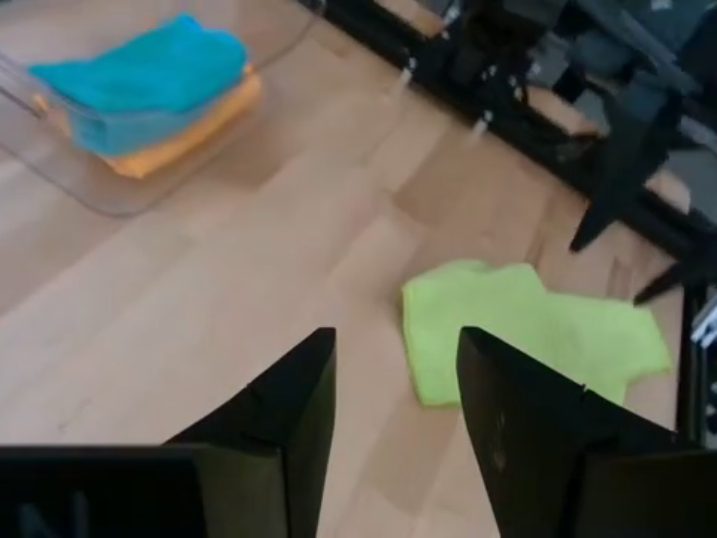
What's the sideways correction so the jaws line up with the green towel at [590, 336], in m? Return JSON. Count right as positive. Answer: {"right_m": 0.206}
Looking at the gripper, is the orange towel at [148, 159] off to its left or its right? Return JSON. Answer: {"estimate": "left"}
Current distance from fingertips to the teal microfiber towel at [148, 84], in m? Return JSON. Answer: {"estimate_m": 0.342}
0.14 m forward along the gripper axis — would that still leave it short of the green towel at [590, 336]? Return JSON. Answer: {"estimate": true}
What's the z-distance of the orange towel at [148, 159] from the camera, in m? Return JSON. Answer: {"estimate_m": 0.362}
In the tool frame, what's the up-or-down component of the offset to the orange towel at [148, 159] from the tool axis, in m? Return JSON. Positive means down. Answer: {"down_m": -0.012}
